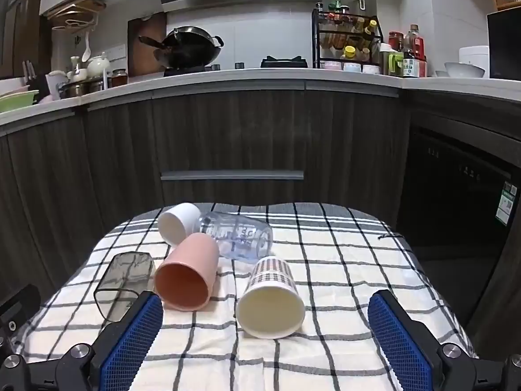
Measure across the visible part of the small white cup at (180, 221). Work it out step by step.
Physical size ≈ 8.5 cm
Edges: (160, 235), (198, 209)
Size in pixels = √((198 - 160)² + (235 - 209)²) = 46 px
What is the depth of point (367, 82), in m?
0.850
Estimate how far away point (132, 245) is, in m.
0.475
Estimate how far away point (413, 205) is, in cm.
90.5
